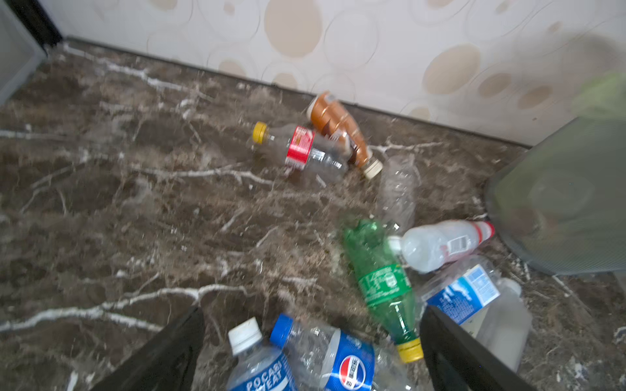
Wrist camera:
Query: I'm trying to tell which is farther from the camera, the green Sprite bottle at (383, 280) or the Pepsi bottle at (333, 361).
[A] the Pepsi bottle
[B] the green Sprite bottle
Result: B
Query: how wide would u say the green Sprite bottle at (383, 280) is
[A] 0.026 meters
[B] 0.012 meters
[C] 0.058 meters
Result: C
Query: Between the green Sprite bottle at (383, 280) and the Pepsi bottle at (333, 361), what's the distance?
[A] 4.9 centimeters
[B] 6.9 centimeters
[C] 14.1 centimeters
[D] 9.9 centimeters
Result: D
